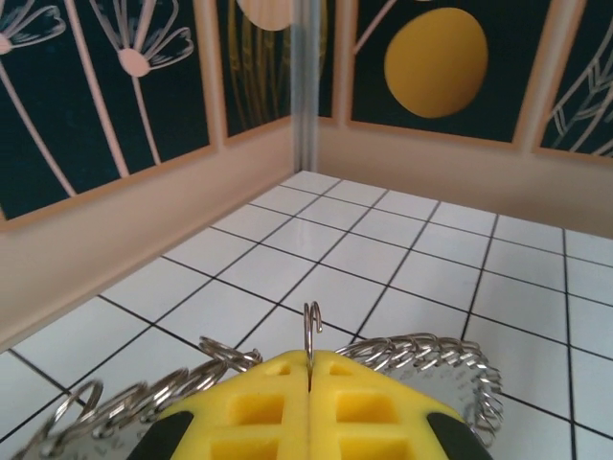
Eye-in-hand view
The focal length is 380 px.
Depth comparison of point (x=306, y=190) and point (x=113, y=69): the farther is point (x=306, y=190).
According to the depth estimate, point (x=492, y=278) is 500 mm from the camera.
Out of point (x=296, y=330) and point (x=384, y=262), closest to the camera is point (x=296, y=330).
